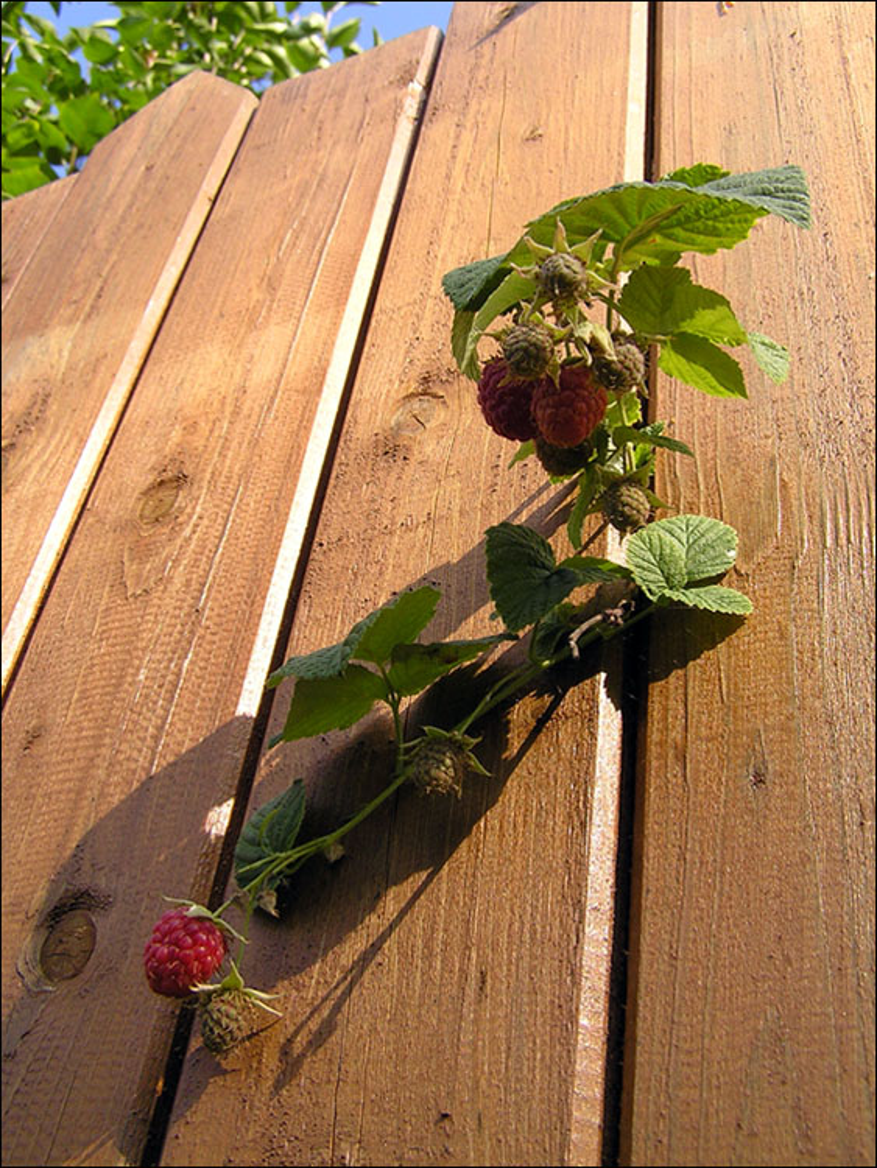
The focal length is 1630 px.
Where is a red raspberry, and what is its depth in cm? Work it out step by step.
Position in the image: (183, 952)
Edge pixels: (156, 992), (206, 919)
Size in the image = √((206 − 156)² + (992 − 919)²) = 88 px
Real size ≈ 1.9 cm
Depth = focal length × real size ÷ size in the image = 1630 × 1.9 ÷ 88 = 35.2 cm
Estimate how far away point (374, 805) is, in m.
0.370
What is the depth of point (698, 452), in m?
0.398
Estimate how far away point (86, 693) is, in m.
0.460
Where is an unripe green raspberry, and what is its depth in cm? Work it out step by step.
Position in the image: (443, 762)
Edge pixels: (412, 779), (477, 740)
Size in the image = √((477 − 412)² + (779 − 740)²) = 76 px
Real size ≈ 1.6 cm
Depth = focal length × real size ÷ size in the image = 1630 × 1.6 ÷ 76 = 34.3 cm
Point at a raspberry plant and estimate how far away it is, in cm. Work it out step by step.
Position in the image: (583, 438)
Edge pixels: (209, 1048), (732, 176)
Size in the image = √((732 − 209)² + (1048 − 176)²) = 1017 px
Real size ≈ 22.2 cm
Depth = focal length × real size ÷ size in the image = 1630 × 22.2 ÷ 1017 = 35.6 cm
